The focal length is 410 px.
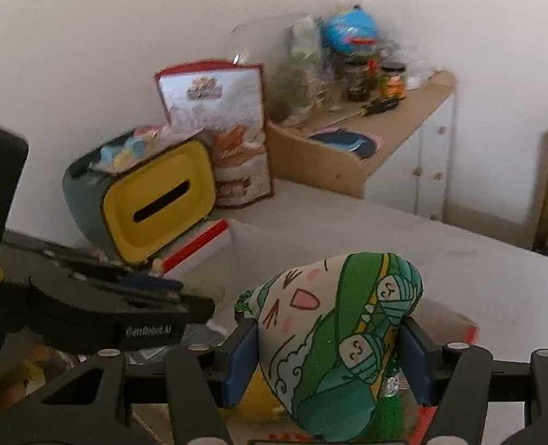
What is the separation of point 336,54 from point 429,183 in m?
0.42

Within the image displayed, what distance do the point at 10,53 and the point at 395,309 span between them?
0.61m

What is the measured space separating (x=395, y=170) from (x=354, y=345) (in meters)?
0.70

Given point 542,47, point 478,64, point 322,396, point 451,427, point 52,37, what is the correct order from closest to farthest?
point 451,427
point 322,396
point 52,37
point 542,47
point 478,64

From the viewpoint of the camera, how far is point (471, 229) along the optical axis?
1.20 metres

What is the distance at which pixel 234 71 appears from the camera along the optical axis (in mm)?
544

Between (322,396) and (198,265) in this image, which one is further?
(198,265)

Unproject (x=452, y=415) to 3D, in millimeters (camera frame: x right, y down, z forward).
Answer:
(30, 34, 60)

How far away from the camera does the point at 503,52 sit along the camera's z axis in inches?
34.58

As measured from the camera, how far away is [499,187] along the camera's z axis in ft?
3.53

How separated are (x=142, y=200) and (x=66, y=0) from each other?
13.52 inches

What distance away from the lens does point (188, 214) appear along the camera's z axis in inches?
23.22

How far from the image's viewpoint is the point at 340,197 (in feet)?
2.13

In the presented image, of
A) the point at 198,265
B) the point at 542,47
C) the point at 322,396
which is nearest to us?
the point at 322,396

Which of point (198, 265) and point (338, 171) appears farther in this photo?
point (338, 171)

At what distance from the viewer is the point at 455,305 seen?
432 millimetres

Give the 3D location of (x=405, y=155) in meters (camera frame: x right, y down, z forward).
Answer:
(0.263, -0.137, 0.790)

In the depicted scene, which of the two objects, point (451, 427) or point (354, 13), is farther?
point (354, 13)

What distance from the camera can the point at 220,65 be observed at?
0.55 m

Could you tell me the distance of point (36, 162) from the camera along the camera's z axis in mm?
556

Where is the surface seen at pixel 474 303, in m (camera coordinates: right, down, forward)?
(0.231, 0.094, 0.428)

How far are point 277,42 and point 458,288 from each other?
0.61 m

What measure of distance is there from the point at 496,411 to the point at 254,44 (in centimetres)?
72.2
